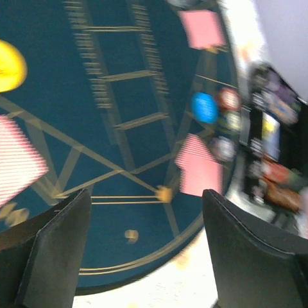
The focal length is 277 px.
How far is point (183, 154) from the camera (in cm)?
43.0
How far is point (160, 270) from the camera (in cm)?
38.2
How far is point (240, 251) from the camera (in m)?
0.088
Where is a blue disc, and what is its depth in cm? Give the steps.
Location: (204, 107)
Edge pixels: (204, 93), (204, 122)
Apparent size = 122 - 93 = 29 px
Real size: about 5.1 cm
Depth = focal length * real size / apparent size = 277 * 5.1 / 29 = 48.7 cm
